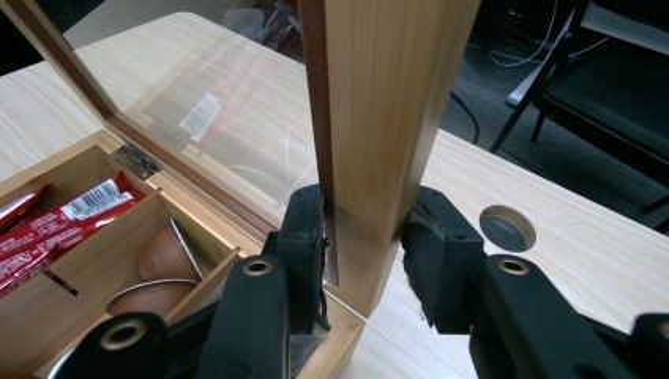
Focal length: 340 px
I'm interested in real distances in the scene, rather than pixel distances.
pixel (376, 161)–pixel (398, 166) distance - 5 mm
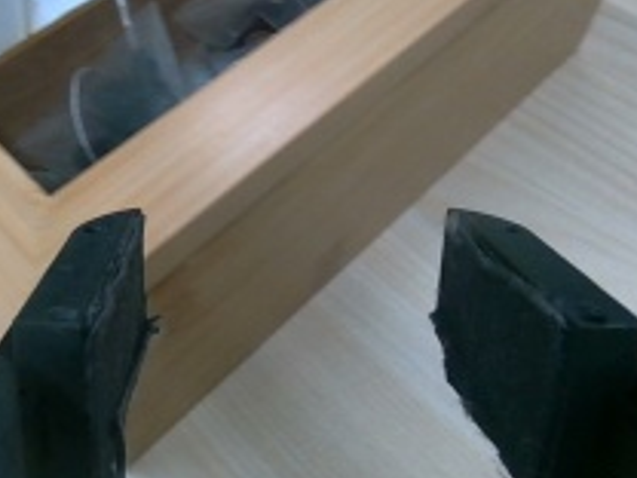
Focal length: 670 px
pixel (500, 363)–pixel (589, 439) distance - 13 mm
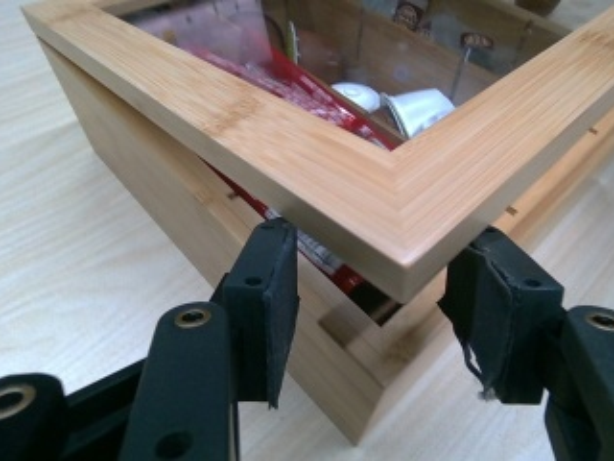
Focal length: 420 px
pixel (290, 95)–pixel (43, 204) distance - 161 mm
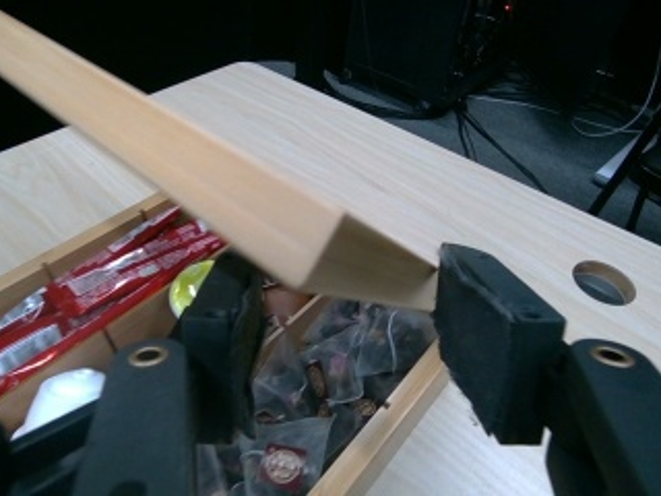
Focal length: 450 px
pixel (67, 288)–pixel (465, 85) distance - 1846 mm
